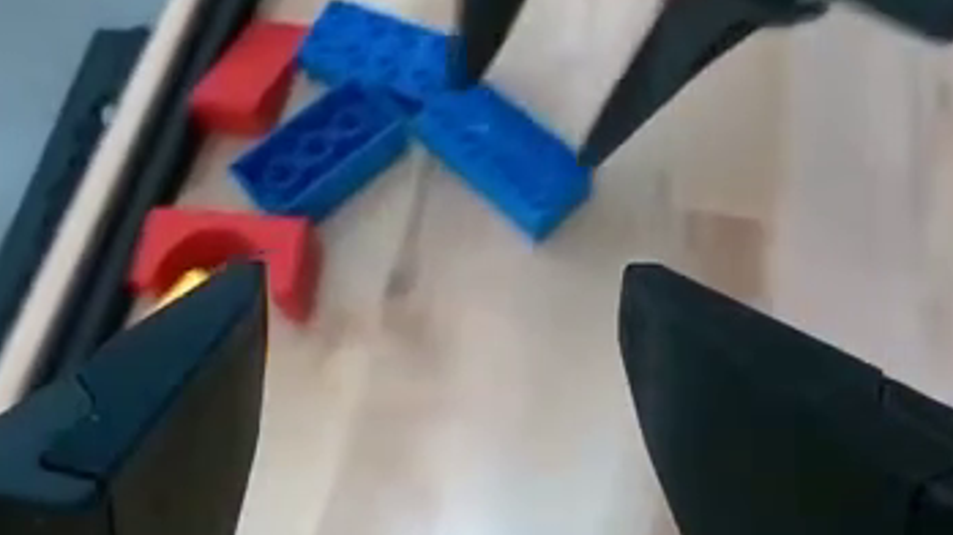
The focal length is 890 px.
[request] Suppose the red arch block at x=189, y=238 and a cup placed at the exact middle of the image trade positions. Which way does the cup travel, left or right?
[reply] Left
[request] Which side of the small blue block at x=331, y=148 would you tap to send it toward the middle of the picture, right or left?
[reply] Left
